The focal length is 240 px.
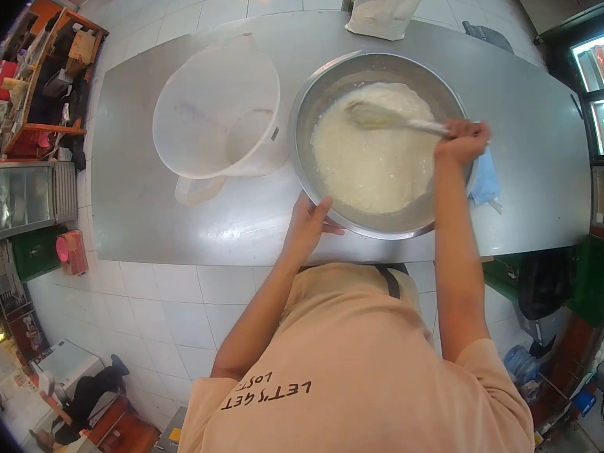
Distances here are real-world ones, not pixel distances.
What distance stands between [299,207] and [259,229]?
0.19m

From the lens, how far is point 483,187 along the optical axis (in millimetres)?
472

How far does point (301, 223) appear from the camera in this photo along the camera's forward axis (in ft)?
1.28

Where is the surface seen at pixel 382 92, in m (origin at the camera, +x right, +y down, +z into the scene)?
(0.180, -0.312, 0.476)

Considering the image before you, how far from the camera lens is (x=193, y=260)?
602 millimetres

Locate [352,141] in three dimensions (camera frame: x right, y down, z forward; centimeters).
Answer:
(11.1, -19.2, 51.1)

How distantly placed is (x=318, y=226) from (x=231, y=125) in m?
0.33

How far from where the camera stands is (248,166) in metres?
0.54

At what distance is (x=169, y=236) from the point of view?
1.961 feet

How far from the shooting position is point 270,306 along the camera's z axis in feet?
1.19

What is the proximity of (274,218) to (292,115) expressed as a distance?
0.24 metres

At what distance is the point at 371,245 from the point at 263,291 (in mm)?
439

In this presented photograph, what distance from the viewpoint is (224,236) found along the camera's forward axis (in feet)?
1.89

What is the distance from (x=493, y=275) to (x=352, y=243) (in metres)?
0.85

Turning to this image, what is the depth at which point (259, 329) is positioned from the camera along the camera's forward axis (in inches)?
13.80

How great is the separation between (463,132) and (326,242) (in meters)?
0.54

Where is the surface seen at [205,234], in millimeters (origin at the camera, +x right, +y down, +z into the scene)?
(-247, 21, 581)

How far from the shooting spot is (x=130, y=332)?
1.54 meters
